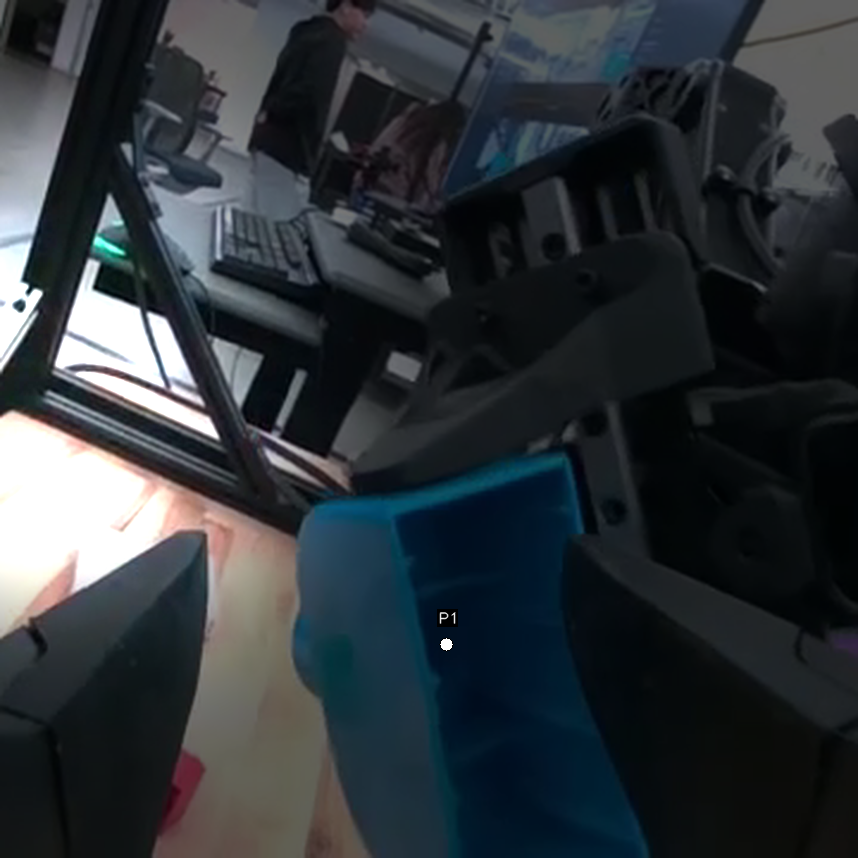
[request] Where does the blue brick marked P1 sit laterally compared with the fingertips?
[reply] Around 0.5in to the right.
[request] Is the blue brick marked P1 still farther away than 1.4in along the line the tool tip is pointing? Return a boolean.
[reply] False
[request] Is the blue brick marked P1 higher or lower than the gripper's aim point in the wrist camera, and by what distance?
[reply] About 1.1in down.
